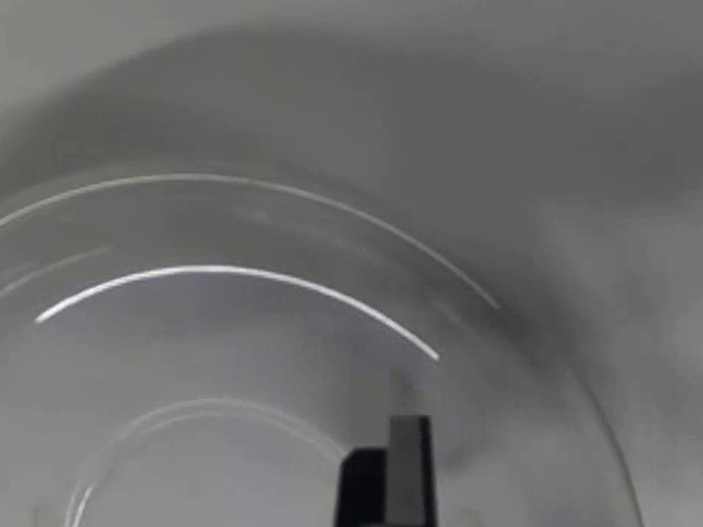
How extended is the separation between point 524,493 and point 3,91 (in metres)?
0.115

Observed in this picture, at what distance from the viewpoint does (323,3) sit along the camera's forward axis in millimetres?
171

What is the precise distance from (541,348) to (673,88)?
4.7cm

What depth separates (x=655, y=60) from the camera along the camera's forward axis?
6.36 inches

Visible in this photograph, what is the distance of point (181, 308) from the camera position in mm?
186

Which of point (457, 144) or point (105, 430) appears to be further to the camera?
point (105, 430)

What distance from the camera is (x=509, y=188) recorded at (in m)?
0.169

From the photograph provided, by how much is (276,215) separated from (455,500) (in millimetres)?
60

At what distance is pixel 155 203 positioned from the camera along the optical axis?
0.595 feet

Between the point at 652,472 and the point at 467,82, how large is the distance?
2.85 inches

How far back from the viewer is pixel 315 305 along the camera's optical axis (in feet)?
0.595

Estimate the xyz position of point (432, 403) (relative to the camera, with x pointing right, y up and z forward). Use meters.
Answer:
(0.014, -0.025, 0.180)

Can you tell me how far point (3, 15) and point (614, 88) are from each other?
0.104m

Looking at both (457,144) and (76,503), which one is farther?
(76,503)

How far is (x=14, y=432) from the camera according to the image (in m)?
0.195

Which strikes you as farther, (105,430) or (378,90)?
(105,430)

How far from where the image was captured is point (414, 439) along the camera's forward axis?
5.90 inches

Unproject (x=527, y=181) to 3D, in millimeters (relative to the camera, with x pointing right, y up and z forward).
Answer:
(29, 13, 168)

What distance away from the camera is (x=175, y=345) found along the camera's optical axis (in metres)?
0.188

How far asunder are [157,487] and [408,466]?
0.070 metres

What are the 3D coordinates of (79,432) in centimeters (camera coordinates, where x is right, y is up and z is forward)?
(-5.1, -3.2, 19.3)
